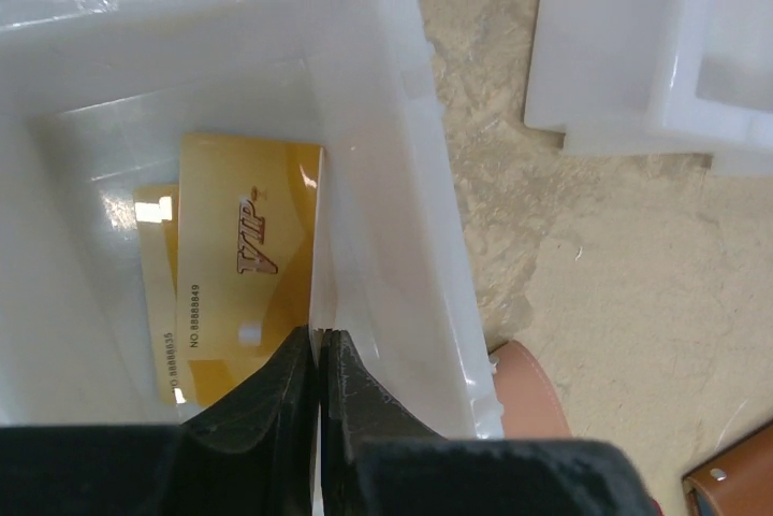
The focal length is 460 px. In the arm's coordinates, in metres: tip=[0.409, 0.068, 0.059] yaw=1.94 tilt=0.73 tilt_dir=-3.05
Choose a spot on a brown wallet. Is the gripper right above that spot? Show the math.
Brown wallet: at (742, 484)
Going straight down, the gripper lands at: (304, 309)
Error right in the picture ≈ 0.256 m
Error up in the picture ≈ -0.118 m
Picture right, in the arm's axes = (cos(yaw), sin(yaw)) = (cos(1.94), sin(1.94)) = (-0.361, 0.933)
Picture up, in the arm's axes = (-sin(yaw), cos(yaw)) = (-0.933, -0.361)
Move = error right * picture right + error up * picture up = 0.256 * (-0.361, 0.933) + (-0.118) * (-0.933, -0.361) = (0.018, 0.281) m
Target = tip + move = (0.409, 0.068) + (0.018, 0.281) = (0.427, 0.349) m
Distance to move = sqrt(0.018^2 + 0.281^2) = 0.282 m
Lined up (within 0.02 m)? 0.282 >= 0.02, so no
